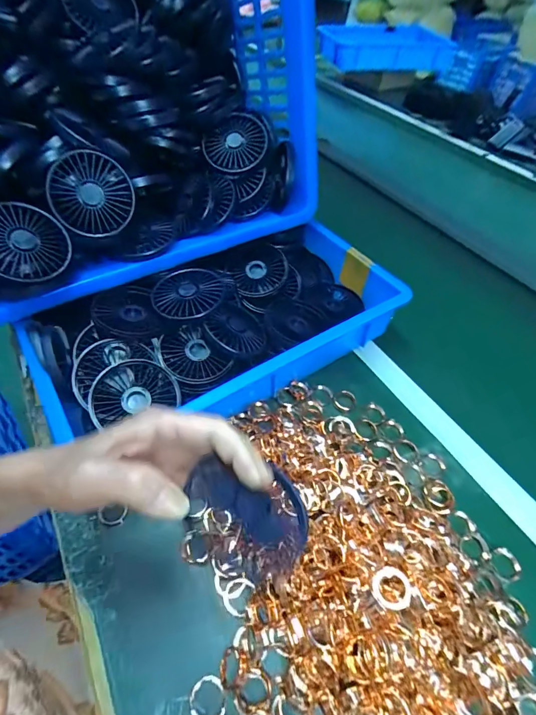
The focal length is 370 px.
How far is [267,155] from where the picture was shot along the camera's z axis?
517 millimetres

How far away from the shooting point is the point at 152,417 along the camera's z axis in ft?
0.796

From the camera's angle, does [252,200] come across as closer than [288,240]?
Yes

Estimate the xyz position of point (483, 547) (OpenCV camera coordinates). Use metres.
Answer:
(0.205, 0.182, 0.356)

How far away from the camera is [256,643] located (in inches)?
11.83

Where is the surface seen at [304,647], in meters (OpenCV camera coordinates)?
(0.029, 0.228, 0.292)

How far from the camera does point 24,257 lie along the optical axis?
1.252 ft

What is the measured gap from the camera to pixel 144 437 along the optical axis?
0.776ft

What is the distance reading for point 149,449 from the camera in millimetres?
243

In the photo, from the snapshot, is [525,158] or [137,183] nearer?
[137,183]

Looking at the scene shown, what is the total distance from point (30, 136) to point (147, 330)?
9.86 inches

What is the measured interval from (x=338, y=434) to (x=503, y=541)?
190mm

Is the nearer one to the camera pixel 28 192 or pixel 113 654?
pixel 113 654

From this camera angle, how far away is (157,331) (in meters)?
0.428

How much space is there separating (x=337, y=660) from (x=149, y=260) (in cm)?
43.3

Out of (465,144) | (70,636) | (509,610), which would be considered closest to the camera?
(509,610)

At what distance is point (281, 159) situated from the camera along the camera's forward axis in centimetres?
51.2

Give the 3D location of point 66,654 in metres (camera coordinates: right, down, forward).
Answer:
(-0.179, 0.263, 0.331)

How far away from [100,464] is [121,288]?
0.294 metres

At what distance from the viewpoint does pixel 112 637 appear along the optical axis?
0.315 meters

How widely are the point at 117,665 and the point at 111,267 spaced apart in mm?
389

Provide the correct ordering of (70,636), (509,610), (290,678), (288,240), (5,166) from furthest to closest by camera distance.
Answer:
1. (288,240)
2. (5,166)
3. (70,636)
4. (509,610)
5. (290,678)

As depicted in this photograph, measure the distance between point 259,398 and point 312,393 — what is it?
2.76 inches
